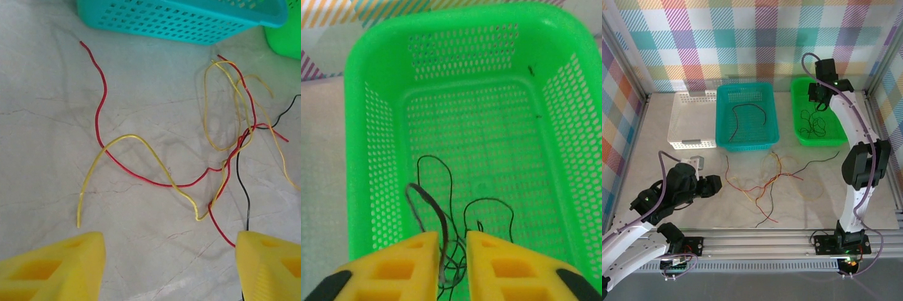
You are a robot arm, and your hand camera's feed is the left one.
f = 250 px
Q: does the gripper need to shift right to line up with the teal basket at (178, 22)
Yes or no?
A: Yes.
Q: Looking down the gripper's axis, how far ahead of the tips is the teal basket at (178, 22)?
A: Around 9.7 in.
